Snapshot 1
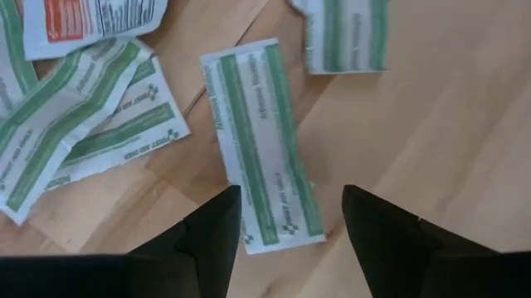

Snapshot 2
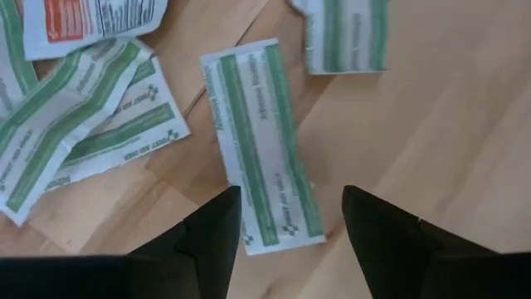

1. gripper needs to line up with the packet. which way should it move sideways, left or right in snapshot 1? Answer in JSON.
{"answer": "left"}
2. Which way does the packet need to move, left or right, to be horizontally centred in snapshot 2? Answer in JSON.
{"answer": "right"}
